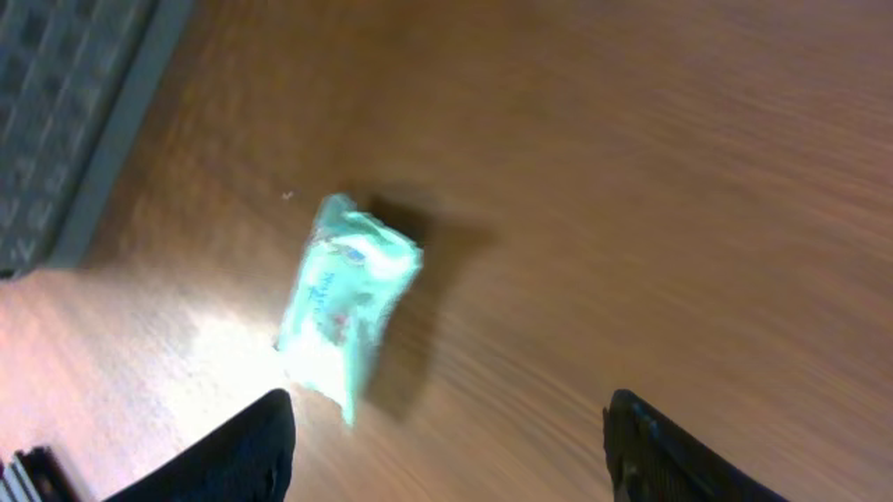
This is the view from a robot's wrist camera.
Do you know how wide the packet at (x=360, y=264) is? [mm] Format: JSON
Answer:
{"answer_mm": 58}
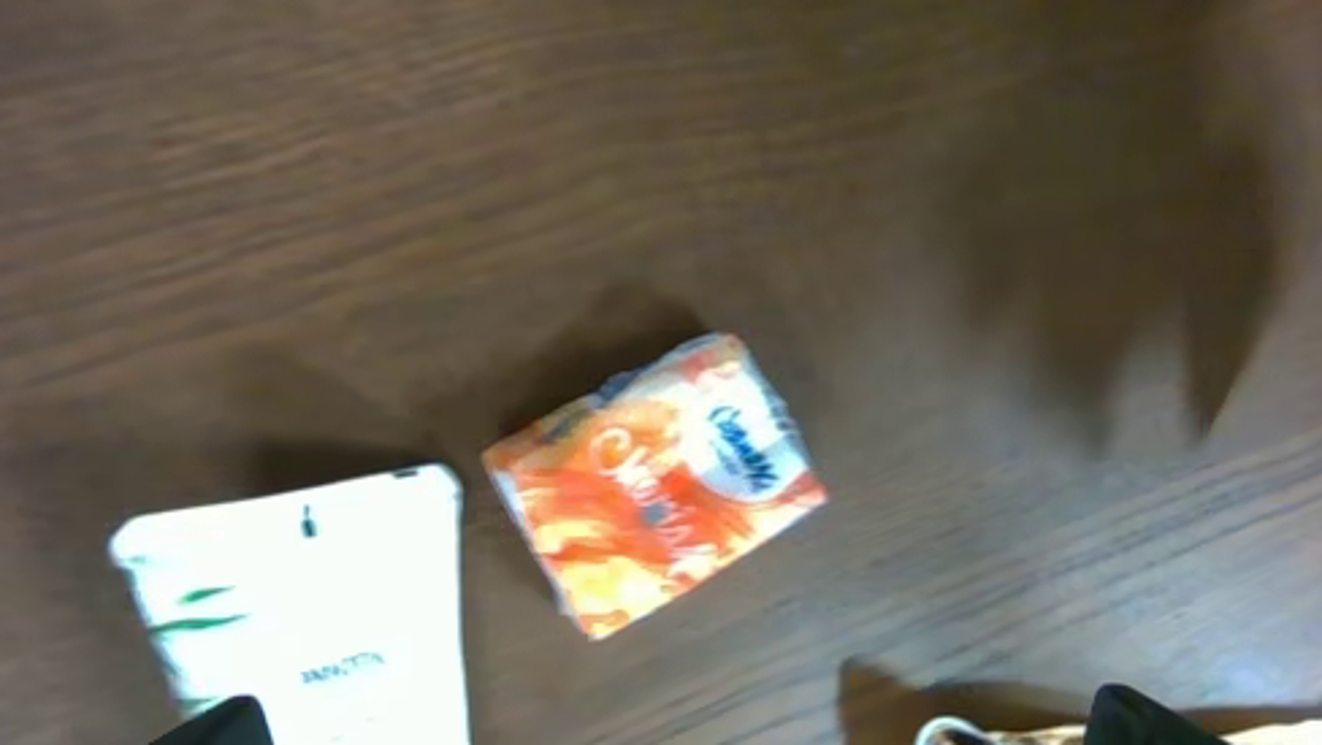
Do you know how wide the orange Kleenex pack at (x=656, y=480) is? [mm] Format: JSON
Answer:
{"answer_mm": 74}
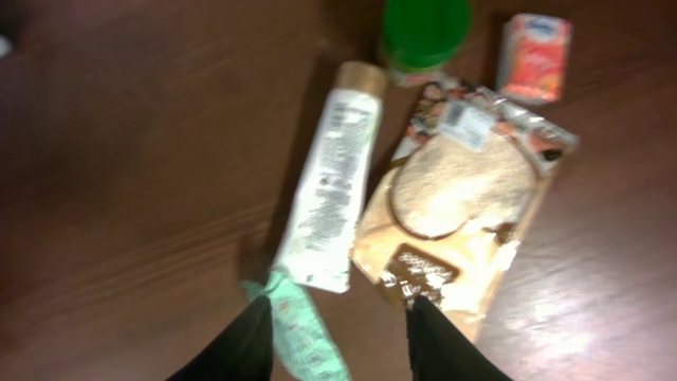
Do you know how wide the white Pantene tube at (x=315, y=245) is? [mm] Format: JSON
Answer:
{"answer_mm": 60}
